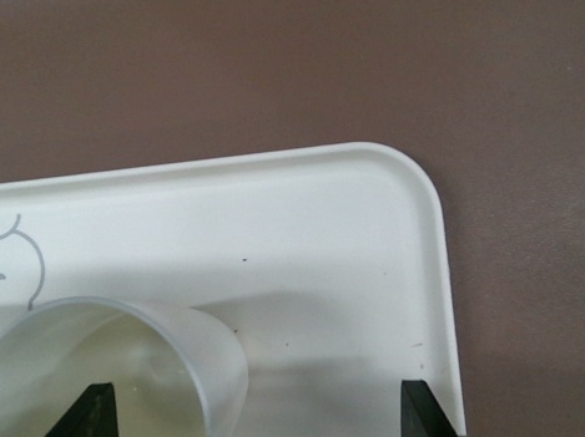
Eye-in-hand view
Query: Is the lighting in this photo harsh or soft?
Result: Soft, with faint shadows
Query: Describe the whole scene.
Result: A white tray with a rounded corner and a raised edge sits on a plain brown surface. A pale cup lies on its side on the tray, next to part of a grey line drawing and a few small dark specks. Two black gripper tips show at the bottom of the photo.
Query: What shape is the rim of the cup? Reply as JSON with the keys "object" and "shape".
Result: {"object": "cup rim", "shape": "round"}
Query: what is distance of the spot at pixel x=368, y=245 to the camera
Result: 207mm
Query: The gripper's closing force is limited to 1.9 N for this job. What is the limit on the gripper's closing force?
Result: 1.9 N
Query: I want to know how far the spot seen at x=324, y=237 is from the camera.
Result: 210mm
